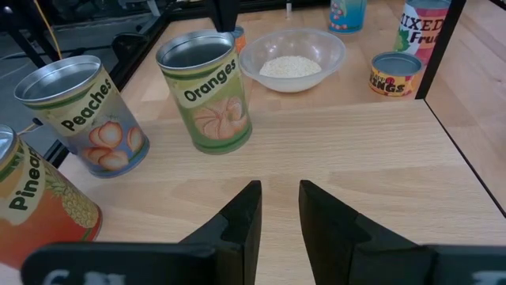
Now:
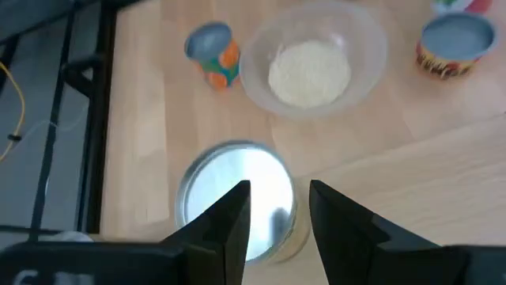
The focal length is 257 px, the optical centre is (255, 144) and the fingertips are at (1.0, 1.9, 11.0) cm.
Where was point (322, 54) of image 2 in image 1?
[304, 64]
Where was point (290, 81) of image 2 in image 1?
[275, 73]
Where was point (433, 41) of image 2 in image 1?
[381, 64]
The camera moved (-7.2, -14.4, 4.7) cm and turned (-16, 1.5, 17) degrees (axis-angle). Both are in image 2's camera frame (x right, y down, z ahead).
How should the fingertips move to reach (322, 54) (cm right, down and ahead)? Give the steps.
In image 1: (304, 64)
Lens distortion: small
With the camera's turn undone = (304, 64) rotated by (16, -1.5, -17) degrees = (263, -35)
Parallax in y = -35 - 54 = -89 px
Pixels from centre = -35 - 144 = -179 px
Depth = (focal length * move down - pixels from centre * move ahead) / parallax = (257 * (-14.4) - (-179) * 4.7) / (-89) = (-3700.8 - (-841.3)) / (-89) = -2859.5 / (-89) = 32.1 cm
Right of the camera ~ 8.5 cm
Down from the camera ~ -11.4 cm
Offset = (right, down, depth) - fingertips = (8.5, -11.4, 32.1) - (1.0, 1.9, 11.0) = (7.5, -13.3, 21.1) cm
Between the fingers? no
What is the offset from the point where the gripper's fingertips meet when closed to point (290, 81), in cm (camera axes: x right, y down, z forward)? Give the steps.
In image 1: (275, 73)
Lens distortion: small
With the camera's turn undone = (275, 73) rotated by (16, -1.5, -17) degrees = (234, -14)
Parallax in y = -14 - 81 = -95 px
Pixels from centre = -14 - 144 = -158 px
Depth = (focal length * move down - pixels from centre * move ahead) / parallax = (257 * (-14.4) - (-158) * 4.7) / (-95) = (-3700.8 - (-742.6)) / (-95) = -2958.2 / (-95) = 31.1 cm
Right of the camera = (x - centre x) * depth / focal length = (290 - 255) * 31.1 / 257 = 4.2 cm
Down from the camera = (y - centre y) * depth / focal length = (81 - 144) * 31.1 / 257 = -7.6 cm
Offset = (right, down, depth) - fingertips = (4.2, -7.6, 31.1) - (1.0, 1.9, 11.0) = (3.2, -9.5, 20.1) cm
Between the fingers? no
